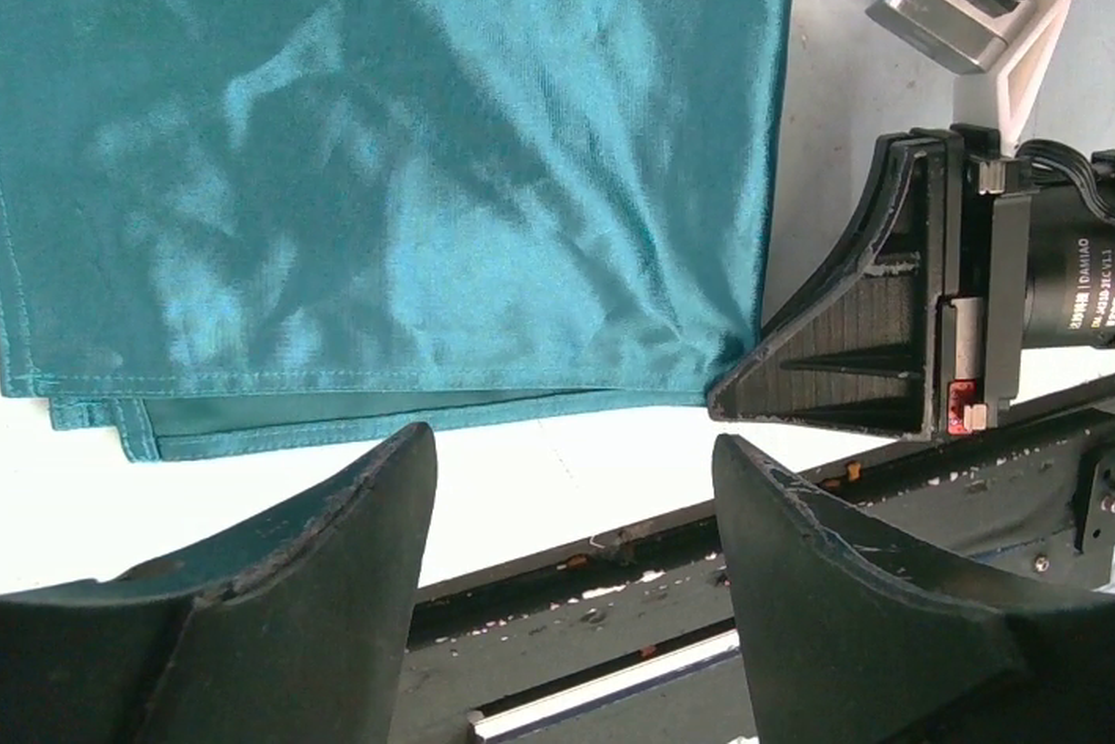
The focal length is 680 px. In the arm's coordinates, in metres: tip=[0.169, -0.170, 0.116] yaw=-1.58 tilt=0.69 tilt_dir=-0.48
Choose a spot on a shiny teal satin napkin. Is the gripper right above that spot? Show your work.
Shiny teal satin napkin: pixel (367, 209)
Going straight down, the gripper lands at: (468, 342)
Offset right in the image ≈ -0.031 m
Offset up in the image ≈ 0.049 m
Image right, in the arm's axes = (cos(yaw), sin(yaw)) = (cos(-1.58), sin(-1.58)) = (-0.009, -1.000)
Image up, in the arm's axes = (-sin(yaw), cos(yaw)) = (1.000, -0.009)
Move = offset right * image right + offset up * image up = -0.031 * (-0.009, -1.000) + 0.049 * (1.000, -0.009) = (0.049, 0.031) m
New position = tip + move = (0.169, -0.170) + (0.049, 0.031) = (0.218, -0.139) m
Distance to move = sqrt(0.049^2 + 0.031^2) = 0.058 m
Lined up (within 0.02 m)? 0.058 >= 0.02, so no
